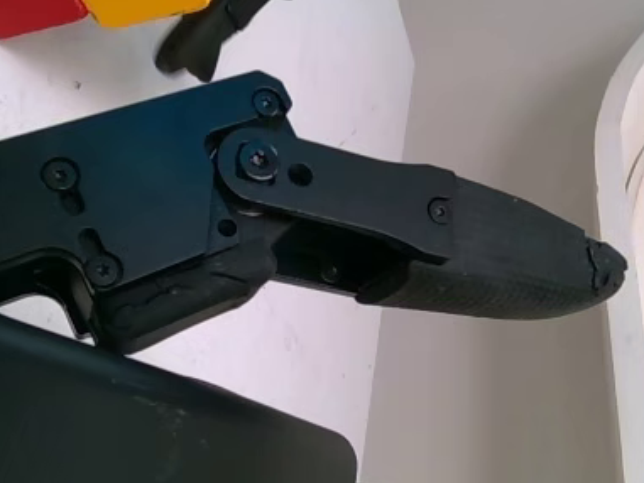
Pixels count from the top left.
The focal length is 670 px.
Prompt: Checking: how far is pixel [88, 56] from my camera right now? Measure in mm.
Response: About 318 millimeters from the camera.

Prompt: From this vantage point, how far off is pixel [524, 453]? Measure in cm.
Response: 68.4 centimeters.

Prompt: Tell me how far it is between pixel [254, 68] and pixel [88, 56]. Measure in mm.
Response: Best guess: 186 millimeters.

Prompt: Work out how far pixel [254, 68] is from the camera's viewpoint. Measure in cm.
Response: Estimated at 48.9 centimeters.

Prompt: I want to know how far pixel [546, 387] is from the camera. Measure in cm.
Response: Around 71.6 centimeters.

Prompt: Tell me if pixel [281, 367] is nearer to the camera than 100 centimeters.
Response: yes

